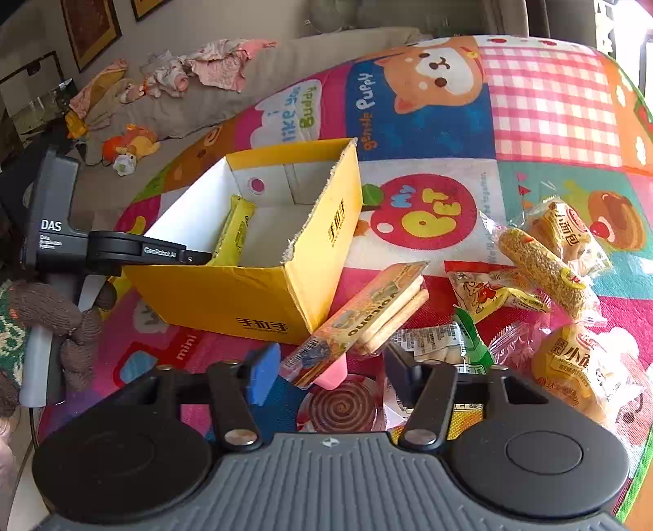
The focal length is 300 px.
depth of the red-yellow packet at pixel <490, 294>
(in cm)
about 18.4 cm
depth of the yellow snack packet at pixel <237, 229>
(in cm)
about 31.6 cm
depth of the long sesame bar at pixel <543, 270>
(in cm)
about 17.8 cm
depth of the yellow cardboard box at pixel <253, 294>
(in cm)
about 18.3 cm
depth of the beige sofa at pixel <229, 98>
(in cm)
about 105.8 cm
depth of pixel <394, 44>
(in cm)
about 76.0 cm
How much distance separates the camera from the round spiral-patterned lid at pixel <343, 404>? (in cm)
about 16.9 cm
